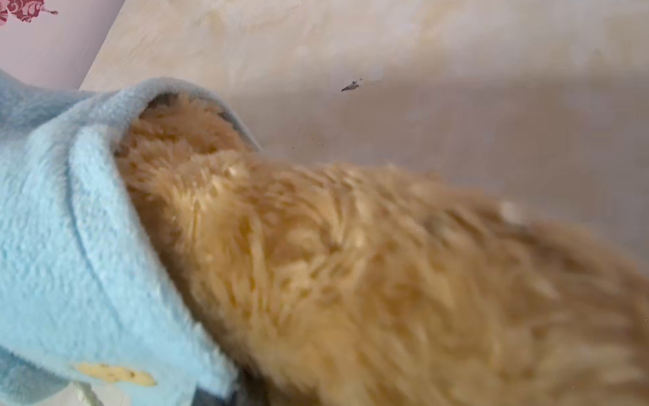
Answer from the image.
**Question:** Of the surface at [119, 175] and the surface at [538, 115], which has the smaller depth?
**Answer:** The surface at [119, 175] is nearer.

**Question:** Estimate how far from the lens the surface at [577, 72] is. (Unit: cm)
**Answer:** That's 25.3 cm.

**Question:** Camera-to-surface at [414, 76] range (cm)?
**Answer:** 30.6 cm from the camera.

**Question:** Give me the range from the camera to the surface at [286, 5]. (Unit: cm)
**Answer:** Looks like 41.9 cm.

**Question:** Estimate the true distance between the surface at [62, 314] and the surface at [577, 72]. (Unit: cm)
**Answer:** 25.8 cm or so.

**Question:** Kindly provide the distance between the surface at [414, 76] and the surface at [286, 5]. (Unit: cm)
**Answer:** My estimate is 17.8 cm.

